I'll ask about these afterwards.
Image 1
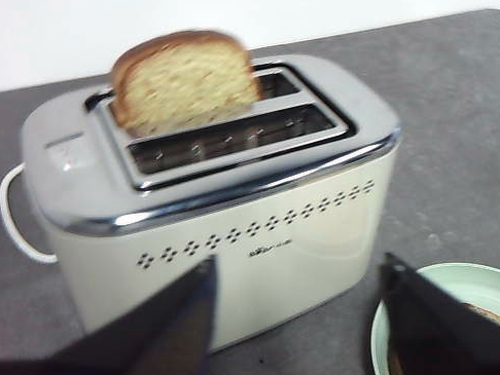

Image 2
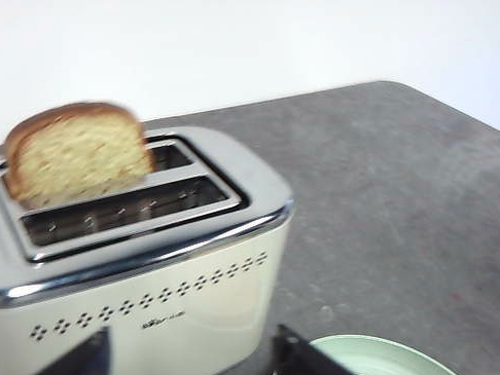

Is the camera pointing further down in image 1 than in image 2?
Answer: yes
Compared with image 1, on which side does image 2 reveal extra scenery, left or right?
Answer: right
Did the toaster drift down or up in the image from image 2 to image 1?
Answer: up
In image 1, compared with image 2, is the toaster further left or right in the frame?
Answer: right
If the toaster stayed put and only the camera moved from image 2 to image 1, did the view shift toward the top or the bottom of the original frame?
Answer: the bottom
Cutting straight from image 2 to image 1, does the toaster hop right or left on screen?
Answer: right
